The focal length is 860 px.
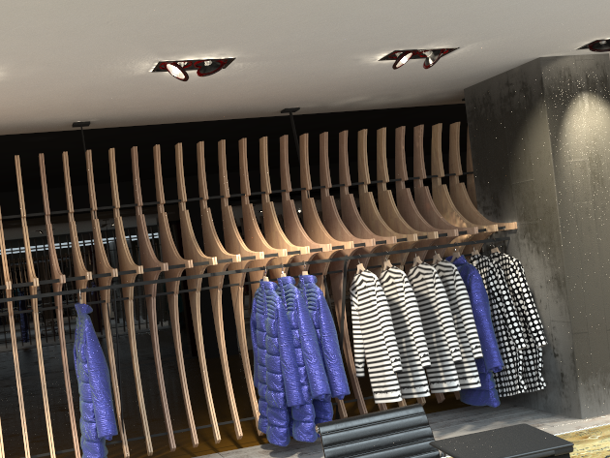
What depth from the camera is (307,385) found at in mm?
6240

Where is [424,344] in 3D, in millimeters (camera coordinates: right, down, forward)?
(887, 859, 6425)

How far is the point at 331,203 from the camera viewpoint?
739cm

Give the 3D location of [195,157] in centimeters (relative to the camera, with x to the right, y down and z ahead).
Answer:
(-145, -94, 1125)

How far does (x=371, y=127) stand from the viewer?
412 inches

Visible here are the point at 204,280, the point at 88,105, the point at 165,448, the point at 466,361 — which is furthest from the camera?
the point at 204,280

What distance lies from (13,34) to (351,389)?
592cm

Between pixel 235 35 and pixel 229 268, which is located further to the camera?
pixel 229 268

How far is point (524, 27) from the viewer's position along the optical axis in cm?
563

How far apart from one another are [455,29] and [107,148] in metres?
5.12

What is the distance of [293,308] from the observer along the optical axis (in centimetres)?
630

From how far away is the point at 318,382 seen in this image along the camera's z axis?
20.1ft

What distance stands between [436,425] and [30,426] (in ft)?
14.9

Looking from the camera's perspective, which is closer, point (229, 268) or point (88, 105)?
point (88, 105)

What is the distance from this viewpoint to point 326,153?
7.43 m

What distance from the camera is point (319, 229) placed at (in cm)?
723

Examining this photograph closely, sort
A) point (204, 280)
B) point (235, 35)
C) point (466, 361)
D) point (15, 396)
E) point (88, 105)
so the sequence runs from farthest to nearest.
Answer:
point (204, 280)
point (15, 396)
point (466, 361)
point (88, 105)
point (235, 35)

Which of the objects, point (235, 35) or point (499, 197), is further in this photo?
point (499, 197)

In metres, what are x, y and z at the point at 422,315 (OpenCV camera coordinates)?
(0.94, 0.69, 6.93)

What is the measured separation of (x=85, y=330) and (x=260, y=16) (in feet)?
8.21

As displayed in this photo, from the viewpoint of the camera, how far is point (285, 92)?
22.3 ft

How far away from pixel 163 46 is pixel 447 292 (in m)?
3.18

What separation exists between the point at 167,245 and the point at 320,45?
2.28 meters
